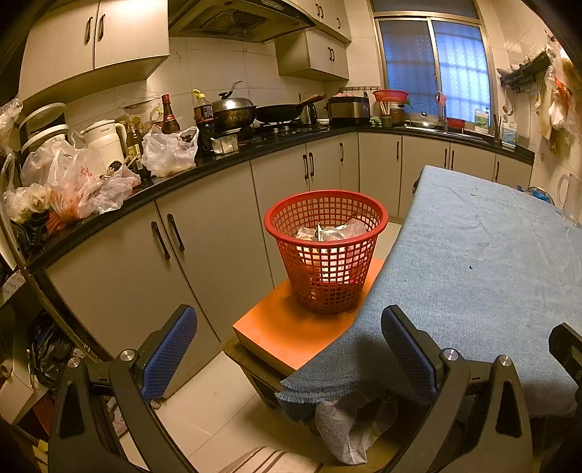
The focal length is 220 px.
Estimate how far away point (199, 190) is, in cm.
66.1
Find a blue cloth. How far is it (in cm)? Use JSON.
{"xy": [477, 270], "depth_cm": 20.6}
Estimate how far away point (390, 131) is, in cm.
138.0
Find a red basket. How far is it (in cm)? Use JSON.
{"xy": [326, 273], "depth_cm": 33.9}
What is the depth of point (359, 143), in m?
1.58
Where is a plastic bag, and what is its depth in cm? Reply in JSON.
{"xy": [168, 155], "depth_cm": 56.6}
